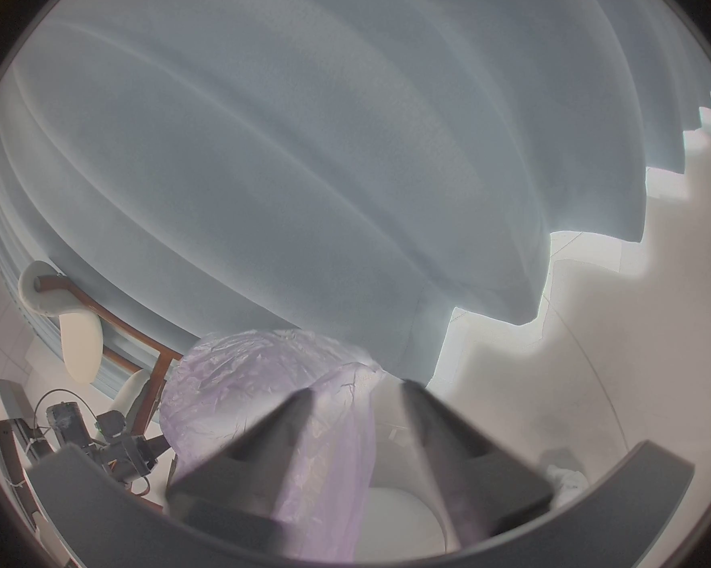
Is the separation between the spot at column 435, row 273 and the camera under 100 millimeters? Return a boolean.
False
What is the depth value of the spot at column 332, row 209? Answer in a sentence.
The estimated depth of the spot at column 332, row 209 from the camera is 190 millimeters.
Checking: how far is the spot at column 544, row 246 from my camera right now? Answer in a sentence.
The spot at column 544, row 246 is at a depth of 183 millimeters.
